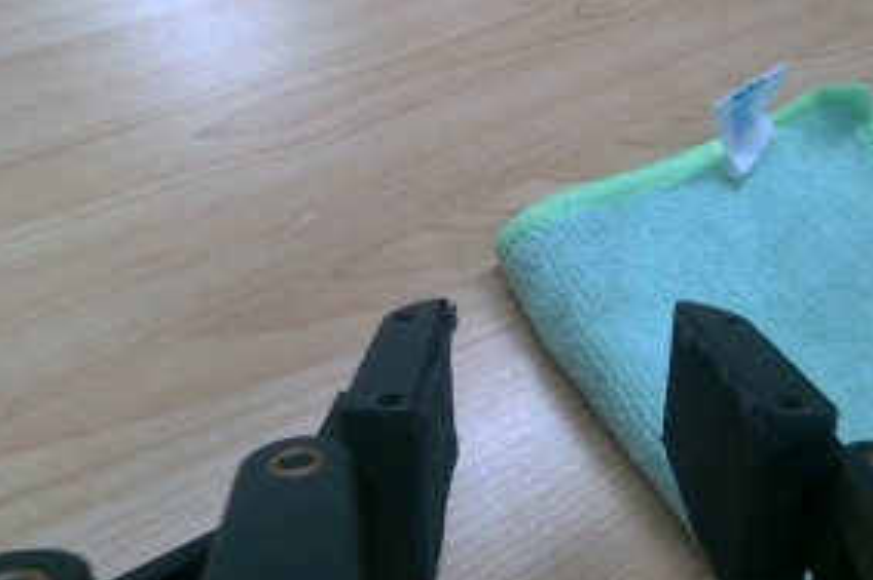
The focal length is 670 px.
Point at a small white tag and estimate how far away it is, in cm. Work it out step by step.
Location: (741, 118)
Endpoints: (733, 174), (751, 83)
Size in pixels = sqrt((751 - 733)^2 + (174 - 83)^2) = 93 px
Real size: about 2.2 cm
Distance = focal length * real size / size in pixels = 670 * 2.2 / 93 = 15.8 cm
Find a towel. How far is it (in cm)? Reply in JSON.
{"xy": [815, 245], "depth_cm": 17.9}
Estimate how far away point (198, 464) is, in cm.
13.3
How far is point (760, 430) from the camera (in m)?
0.075
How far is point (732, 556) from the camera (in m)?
0.081
